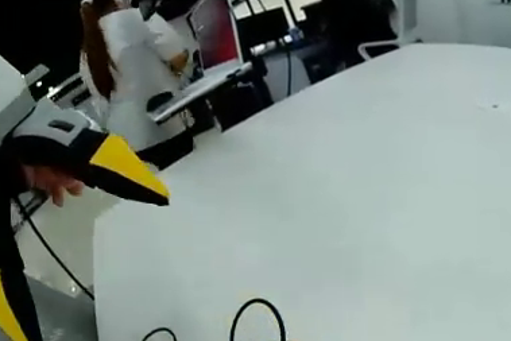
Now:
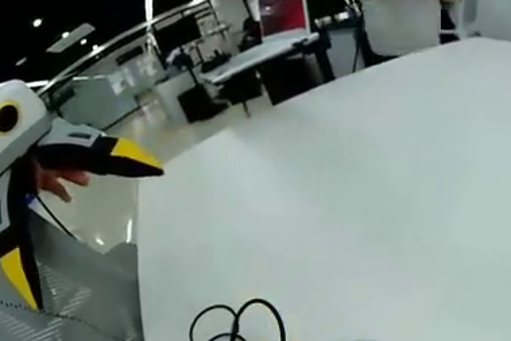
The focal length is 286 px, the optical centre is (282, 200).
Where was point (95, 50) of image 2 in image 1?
[50, 92]
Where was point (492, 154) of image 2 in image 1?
[415, 156]
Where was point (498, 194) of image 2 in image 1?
[418, 194]
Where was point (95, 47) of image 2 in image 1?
[50, 89]
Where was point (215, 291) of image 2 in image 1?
[158, 317]
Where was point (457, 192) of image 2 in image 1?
[376, 198]
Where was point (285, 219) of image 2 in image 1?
[216, 245]
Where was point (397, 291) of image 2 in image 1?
[314, 299]
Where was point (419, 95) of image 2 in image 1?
[348, 110]
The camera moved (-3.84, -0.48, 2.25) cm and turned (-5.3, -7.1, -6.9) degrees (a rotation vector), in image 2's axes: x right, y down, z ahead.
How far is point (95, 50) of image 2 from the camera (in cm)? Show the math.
In image 1: (50, 92)
Lens distortion: too large to triangulate
Depth ≈ 390.6 cm
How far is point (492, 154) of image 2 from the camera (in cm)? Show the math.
In image 1: (415, 156)
Lens distortion: too large to triangulate
Depth ≈ 25.0 cm
